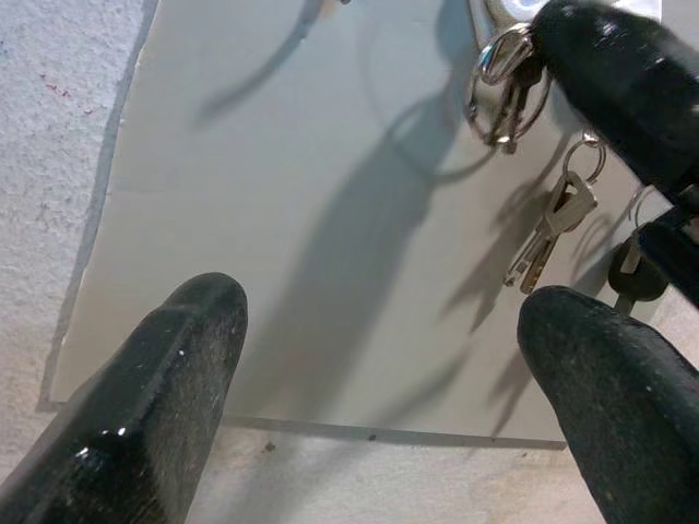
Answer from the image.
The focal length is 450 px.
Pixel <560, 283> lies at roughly 23.3 cm from the camera.
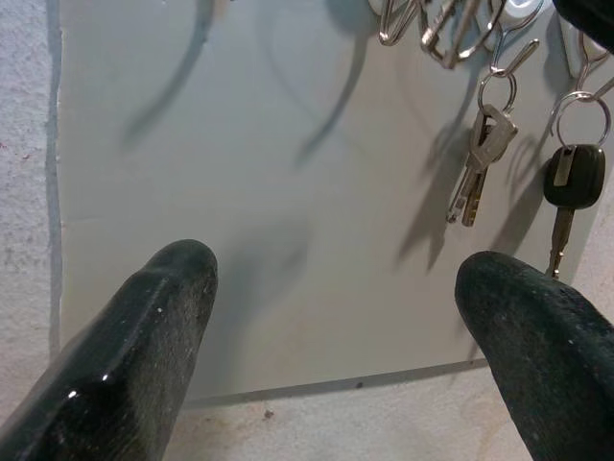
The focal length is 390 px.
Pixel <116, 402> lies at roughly 5.6 cm from the camera.
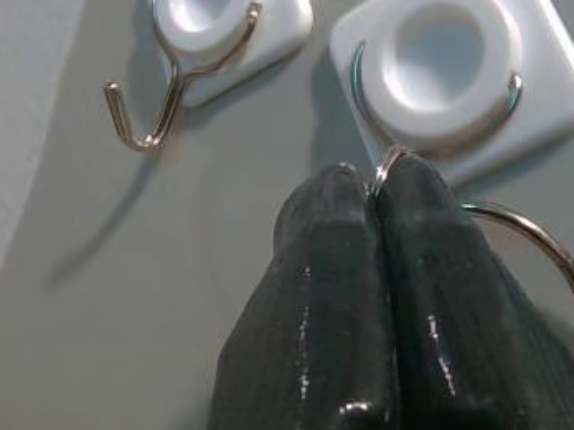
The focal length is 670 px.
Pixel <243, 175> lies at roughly 15.6 cm from the camera.
